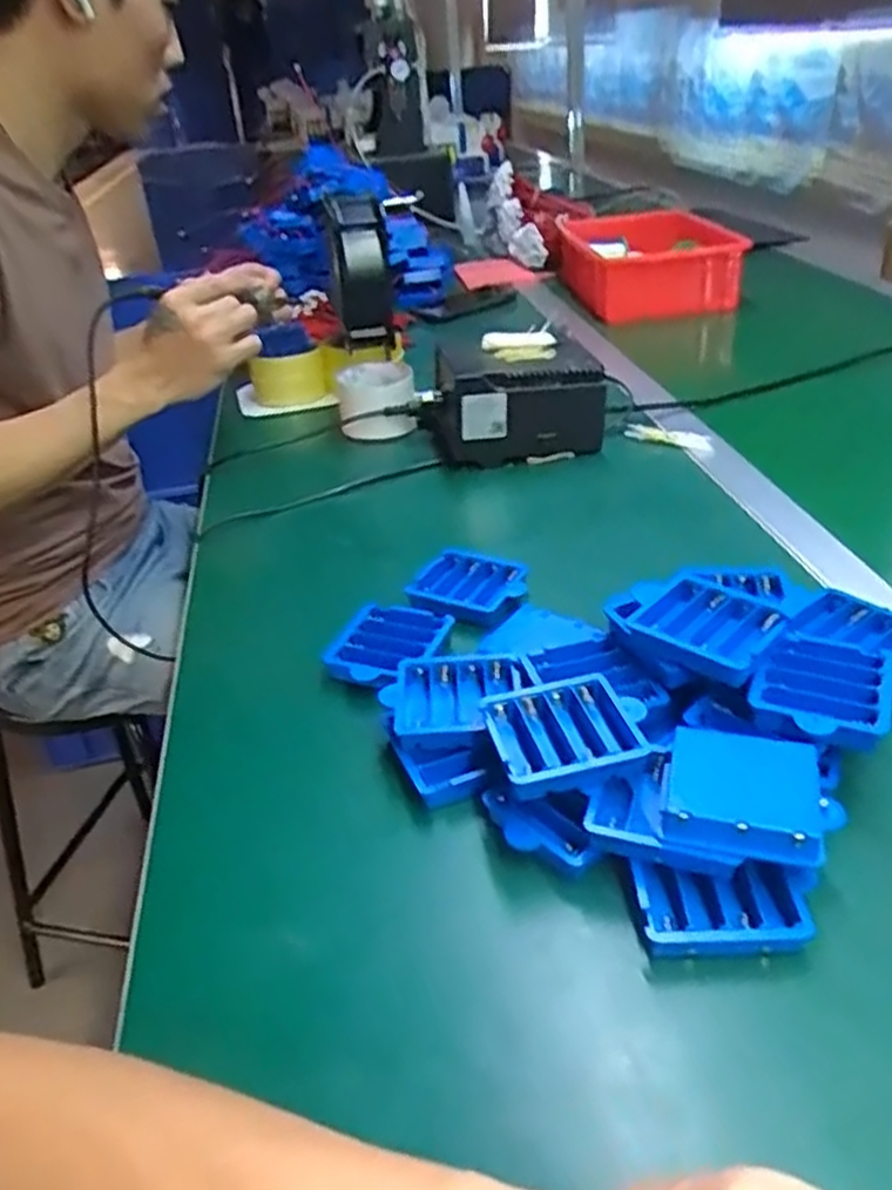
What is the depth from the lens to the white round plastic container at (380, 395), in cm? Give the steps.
Opposite edges: (376, 362), (376, 441)
Actual span across the line of sight ≈ 8.2 cm
Span in pixels = 441 − 362 = 79 px
Focal length ≈ 860 px
Depth = focal length × actual span / span in pixels = 860 × 8.2 / 79 = 89.3 cm
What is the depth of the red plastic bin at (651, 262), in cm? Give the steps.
Opposite edges: (559, 260), (751, 246)
Actual span across the line of sight ≈ 27.0 cm
Span in pixels = √((751 − 559)² + (260 − 246)²) = 193 px
Depth = focal length × actual span / span in pixels = 860 × 27.0 / 193 = 120.3 cm
